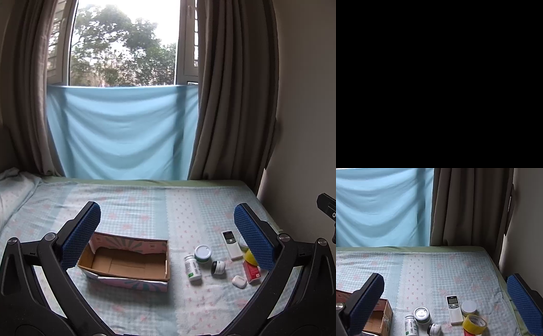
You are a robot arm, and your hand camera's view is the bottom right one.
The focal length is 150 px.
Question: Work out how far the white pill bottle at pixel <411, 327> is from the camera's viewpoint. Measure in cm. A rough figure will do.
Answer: 53cm.

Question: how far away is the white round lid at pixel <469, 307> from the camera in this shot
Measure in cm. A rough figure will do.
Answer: 61cm.

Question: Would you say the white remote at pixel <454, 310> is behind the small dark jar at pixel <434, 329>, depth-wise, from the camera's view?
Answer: Yes.

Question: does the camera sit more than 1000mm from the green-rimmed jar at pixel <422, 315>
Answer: No.

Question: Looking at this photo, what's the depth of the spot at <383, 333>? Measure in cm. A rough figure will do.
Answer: 47cm.

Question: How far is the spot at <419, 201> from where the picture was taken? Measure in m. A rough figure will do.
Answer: 1.10m.

